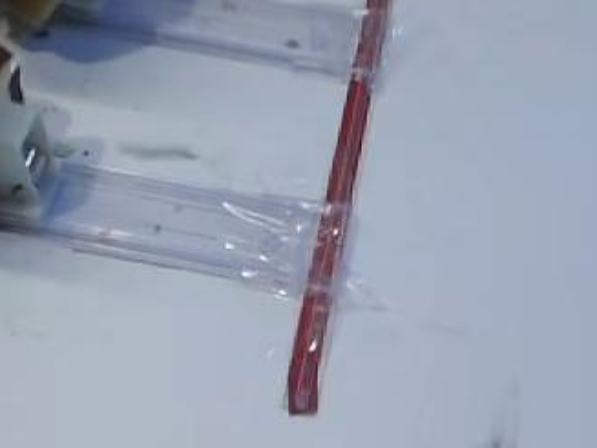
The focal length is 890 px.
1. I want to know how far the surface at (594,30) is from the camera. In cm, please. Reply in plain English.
The surface at (594,30) lies at roughly 41.5 centimeters from the camera.
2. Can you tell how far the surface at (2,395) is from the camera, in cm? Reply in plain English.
The camera is separated from the surface at (2,395) by 29.7 centimeters.
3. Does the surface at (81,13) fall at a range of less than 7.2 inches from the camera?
Nope.
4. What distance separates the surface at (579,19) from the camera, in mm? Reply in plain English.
The depth of the surface at (579,19) is 420 millimeters.
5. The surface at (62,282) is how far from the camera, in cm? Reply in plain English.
The surface at (62,282) appears at a camera distance of 32.4 centimeters.
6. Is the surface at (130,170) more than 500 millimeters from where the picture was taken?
Nope.
